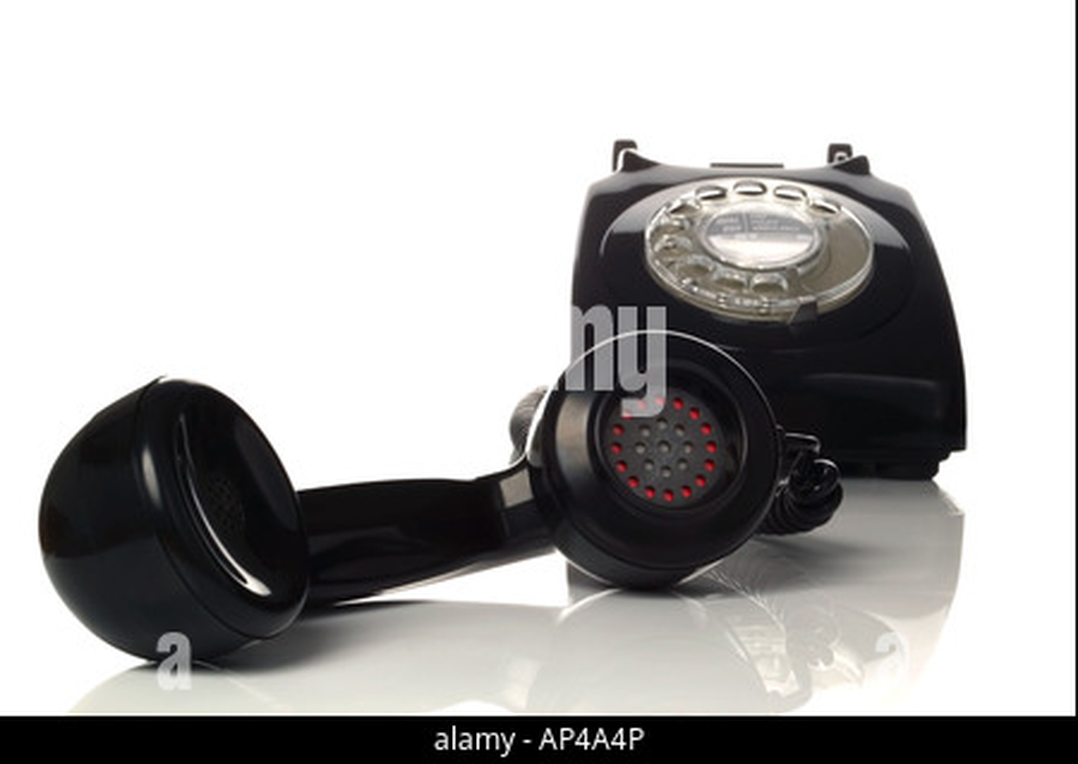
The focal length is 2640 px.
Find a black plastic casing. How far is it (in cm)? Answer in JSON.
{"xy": [827, 355], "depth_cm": 122.6}
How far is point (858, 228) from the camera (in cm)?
130.8
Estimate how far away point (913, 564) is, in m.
1.094
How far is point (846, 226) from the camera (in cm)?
131.2
